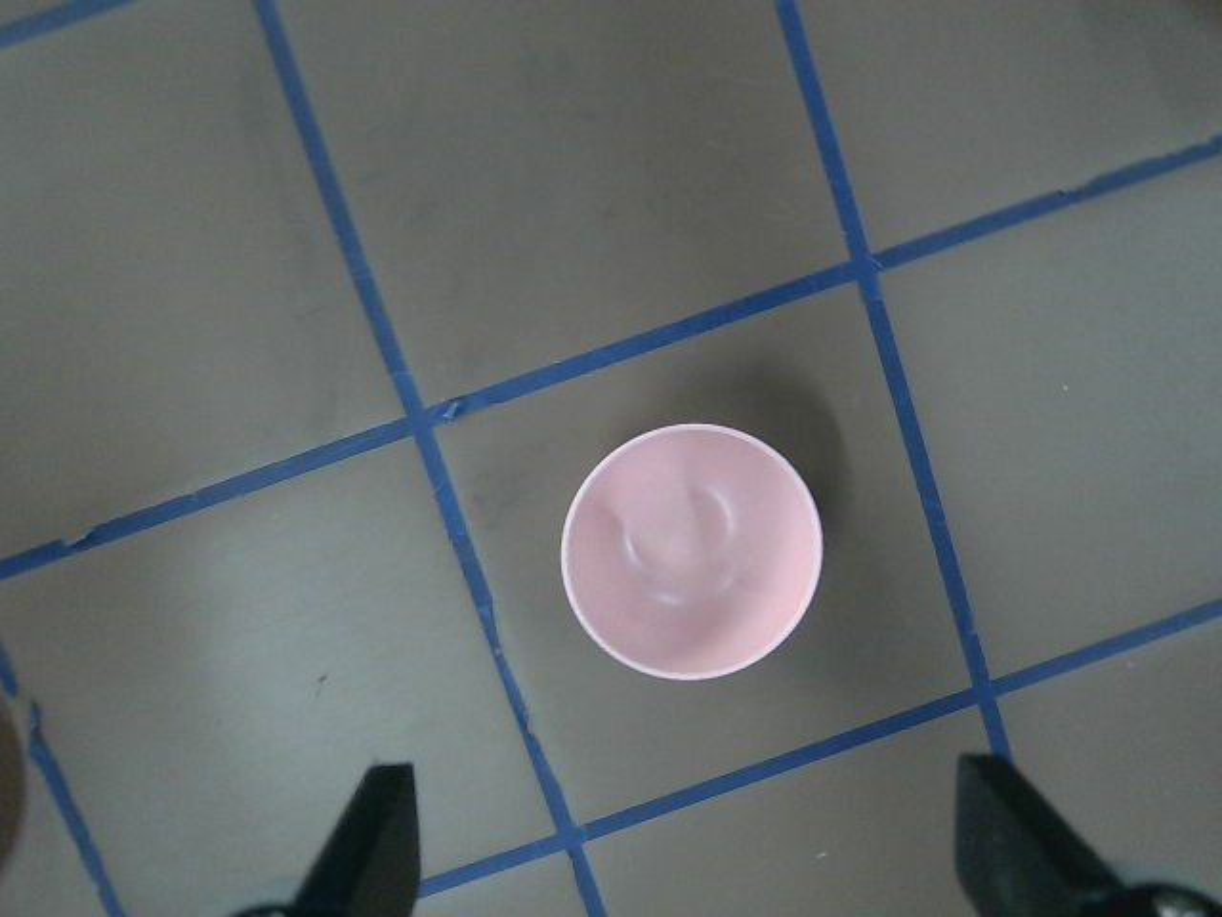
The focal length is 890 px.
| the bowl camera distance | 0.444 m |
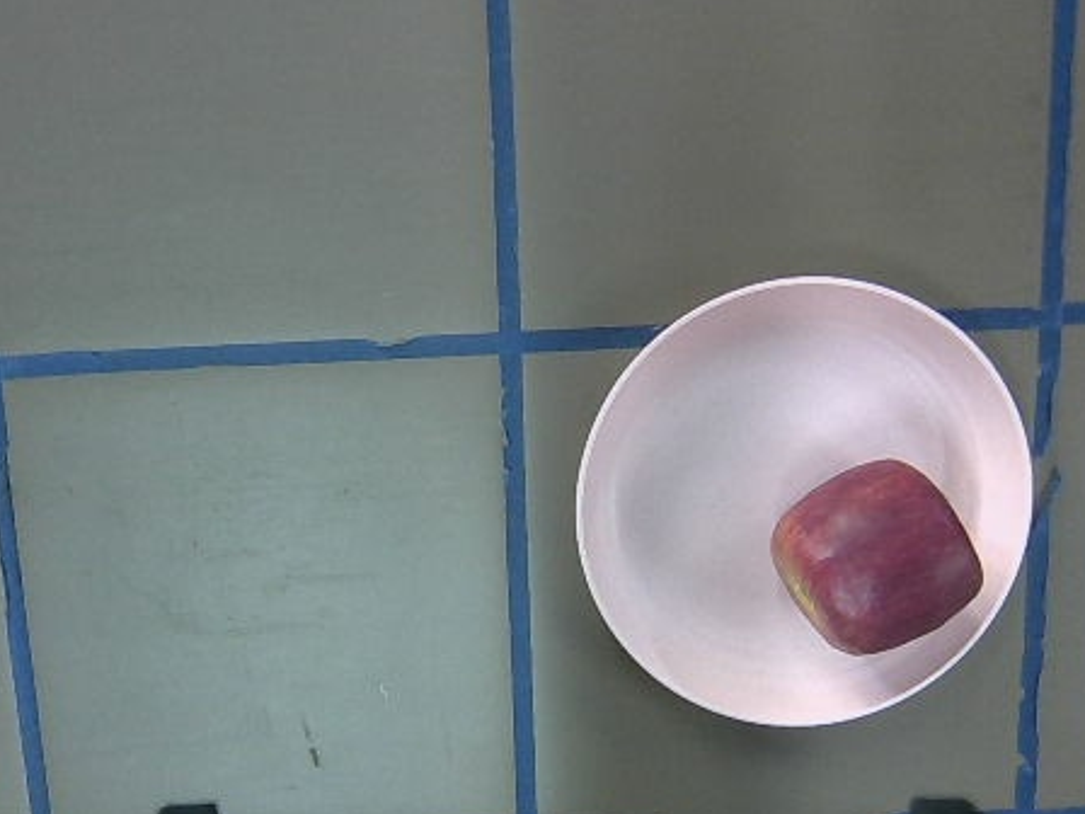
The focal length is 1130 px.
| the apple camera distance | 0.436 m |
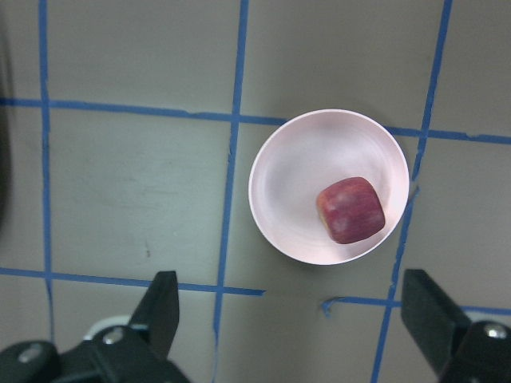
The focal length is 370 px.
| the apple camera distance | 0.395 m |
